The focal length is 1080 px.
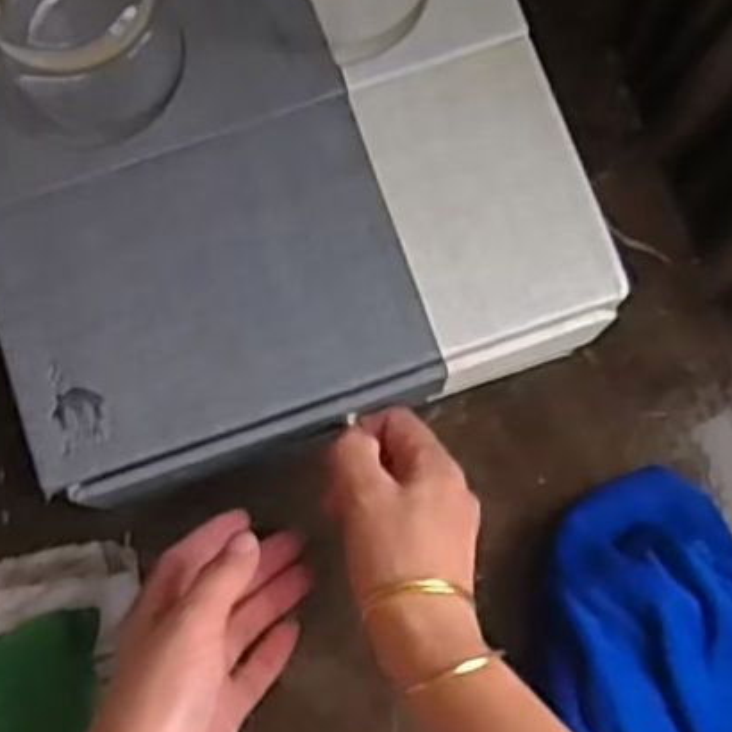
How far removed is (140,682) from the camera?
14.83 inches

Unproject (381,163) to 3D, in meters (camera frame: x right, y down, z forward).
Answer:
(0.006, -0.086, 0.457)

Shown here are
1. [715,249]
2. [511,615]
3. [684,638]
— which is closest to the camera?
[684,638]

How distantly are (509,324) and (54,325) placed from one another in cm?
18.9

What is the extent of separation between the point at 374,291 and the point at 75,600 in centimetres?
20.4

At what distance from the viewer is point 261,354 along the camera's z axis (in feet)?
1.46

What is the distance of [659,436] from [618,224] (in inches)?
4.62

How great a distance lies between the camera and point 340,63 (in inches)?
18.13

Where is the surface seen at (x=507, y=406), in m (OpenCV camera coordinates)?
(0.075, 0.021, 0.576)

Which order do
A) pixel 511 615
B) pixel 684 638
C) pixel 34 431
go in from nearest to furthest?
pixel 34 431, pixel 684 638, pixel 511 615

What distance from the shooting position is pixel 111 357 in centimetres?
44.5

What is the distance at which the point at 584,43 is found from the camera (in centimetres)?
61.1

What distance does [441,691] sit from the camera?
1.259 feet

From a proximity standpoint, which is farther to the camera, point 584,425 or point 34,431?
point 584,425

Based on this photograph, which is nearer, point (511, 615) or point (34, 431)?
point (34, 431)

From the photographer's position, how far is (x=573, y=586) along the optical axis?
51.1cm

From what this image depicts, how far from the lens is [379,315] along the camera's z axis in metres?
0.45

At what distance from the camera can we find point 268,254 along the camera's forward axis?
451 mm

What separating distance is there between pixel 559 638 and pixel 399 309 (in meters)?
0.18

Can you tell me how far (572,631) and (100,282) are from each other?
0.875ft

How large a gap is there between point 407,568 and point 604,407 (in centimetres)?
20.0

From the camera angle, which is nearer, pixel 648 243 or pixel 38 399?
pixel 38 399

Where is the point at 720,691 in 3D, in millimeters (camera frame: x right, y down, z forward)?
(163, 150, 507)
